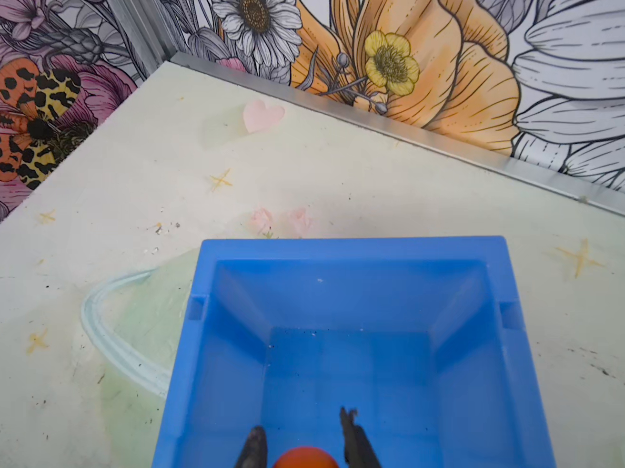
How far does the surface at [599, 151] sit from the surface at [130, 314] (cm)? Tell me briefly.
Measured point to point, the surface at [130, 314] and the surface at [599, 151] are 42.9 cm apart.
How far does the surface at [404, 448] sit from the surface at [505, 376] (cm)? Tell me briefly.
Measured point to point, the surface at [505, 376] and the surface at [404, 448] are 11.6 cm apart.
How far does the surface at [128, 77] sit from the surface at [326, 282] (cm)? Tell me briefly.
Measured point to point, the surface at [326, 282] and the surface at [128, 77] are 48.6 cm apart.
